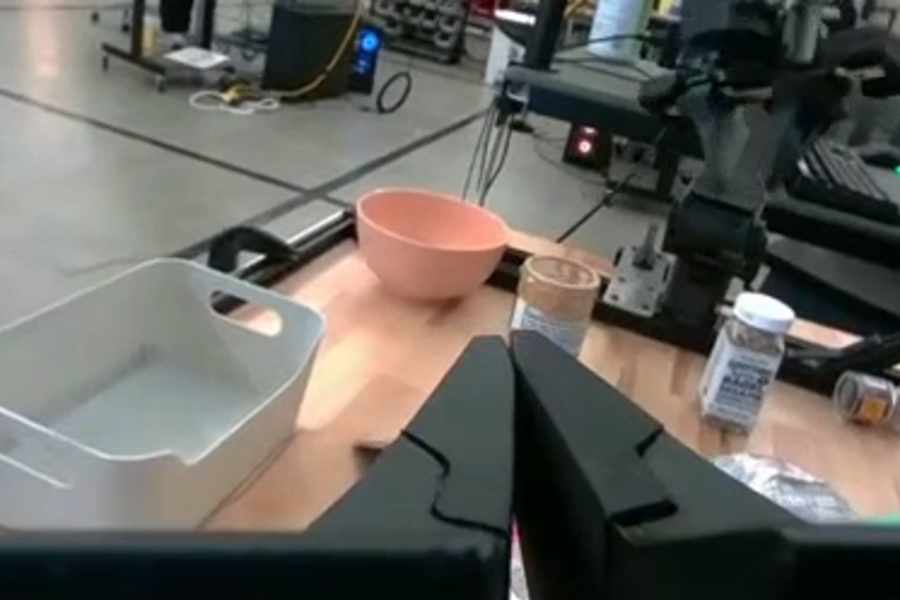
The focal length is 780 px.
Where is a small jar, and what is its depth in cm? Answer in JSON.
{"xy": [749, 343], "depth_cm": 60.8}
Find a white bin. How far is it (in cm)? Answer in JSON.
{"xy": [126, 398], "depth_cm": 51.6}
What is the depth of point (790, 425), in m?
0.664
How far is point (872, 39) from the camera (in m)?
0.501
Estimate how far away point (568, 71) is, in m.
1.310
